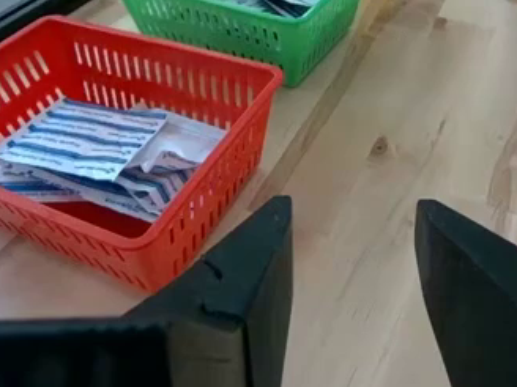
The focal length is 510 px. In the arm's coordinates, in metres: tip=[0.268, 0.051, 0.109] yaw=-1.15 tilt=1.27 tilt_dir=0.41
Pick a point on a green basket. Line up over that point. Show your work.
Green basket: pixel (178, 16)
Where the gripper would land: below the picture
Error right in the picture ≈ -0.096 m
Error up in the picture ≈ 0.234 m
Picture right, in the arm's axes = (cos(yaw), sin(yaw)) = (cos(-1.15), sin(-1.15)) = (0.408, -0.913)
Picture up, in the arm's axes = (-sin(yaw), cos(yaw)) = (0.913, 0.408)
Move = error right · picture right + error up · picture up = -0.096 · (0.408, -0.913) + 0.234 · (0.913, 0.408) = (0.174, 0.183) m
Target = tip + move = (0.268, 0.051) + (0.174, 0.183) = (0.442, 0.234) m
Distance to move = √(0.174² + 0.183²) = 0.253 m
Lined up before the move (within 0.02 m)? 0.253 ≥ 0.02, so no
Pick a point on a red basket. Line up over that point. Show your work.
Red basket: pixel (74, 60)
Where the gripper would land: below the picture
Error right in the picture ≈ -0.146 m
Error up in the picture ≈ 0.183 m
Picture right, in the arm's axes = (cos(yaw), sin(yaw)) = (cos(-1.15), sin(-1.15)) = (0.408, -0.913)
Picture up, in the arm's axes = (-sin(yaw), cos(yaw)) = (0.913, 0.408)
Move = error right · picture right + error up · picture up = -0.146 · (0.408, -0.913) + 0.183 · (0.913, 0.408) = (0.108, 0.208) m
Target = tip + move = (0.268, 0.051) + (0.108, 0.208) = (0.376, 0.259) m
Distance to move = √(0.108² + 0.208²) = 0.234 m
Lined up before the move (within 0.02 m)? 0.234 ≥ 0.02, so no
